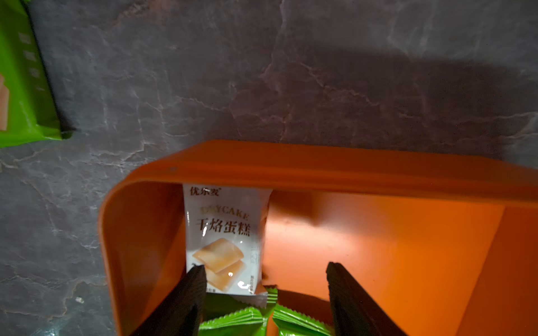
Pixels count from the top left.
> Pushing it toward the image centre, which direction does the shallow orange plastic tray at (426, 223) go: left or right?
left
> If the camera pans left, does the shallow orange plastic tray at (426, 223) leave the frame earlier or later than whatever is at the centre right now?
earlier
